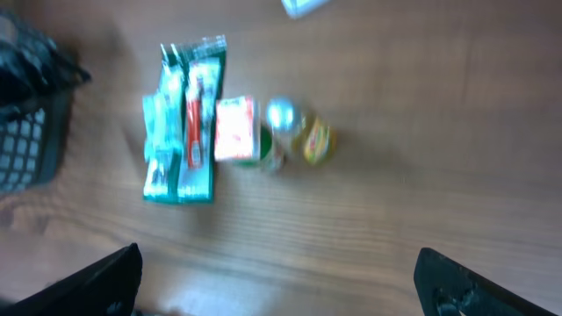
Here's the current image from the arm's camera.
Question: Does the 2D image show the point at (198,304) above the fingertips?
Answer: No.

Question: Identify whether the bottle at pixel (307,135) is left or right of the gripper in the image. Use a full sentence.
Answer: Relative to the end effector, the bottle at pixel (307,135) falls on the right.

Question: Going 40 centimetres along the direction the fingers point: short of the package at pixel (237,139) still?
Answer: No.

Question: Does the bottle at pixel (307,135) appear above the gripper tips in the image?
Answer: Yes.

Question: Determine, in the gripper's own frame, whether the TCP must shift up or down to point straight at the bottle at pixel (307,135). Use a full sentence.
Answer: For pointing at the bottle at pixel (307,135), the required vertical shift in the tool frame is down.

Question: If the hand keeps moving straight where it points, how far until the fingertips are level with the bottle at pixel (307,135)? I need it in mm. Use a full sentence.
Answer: Depth-wise, along the approach, the bottle at pixel (307,135) lies in front of the fingers by 226 millimetres.

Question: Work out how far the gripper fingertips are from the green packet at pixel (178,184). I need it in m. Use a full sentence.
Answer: The green packet at pixel (178,184) is located 0.424 metres from the end effector's fingertips.

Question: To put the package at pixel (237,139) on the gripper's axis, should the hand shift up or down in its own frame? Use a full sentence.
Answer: In the end effector's frame, the vertical direction toward the package at pixel (237,139) is down.

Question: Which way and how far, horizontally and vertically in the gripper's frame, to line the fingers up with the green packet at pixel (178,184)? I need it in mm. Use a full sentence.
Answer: To line the gripper up with the green packet at pixel (178,184) in its own frame, it should move 172 millimetres left and 172 millimetres down.

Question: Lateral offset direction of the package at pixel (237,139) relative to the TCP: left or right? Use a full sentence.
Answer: The lateral correction needed for the package at pixel (237,139) is to the left.

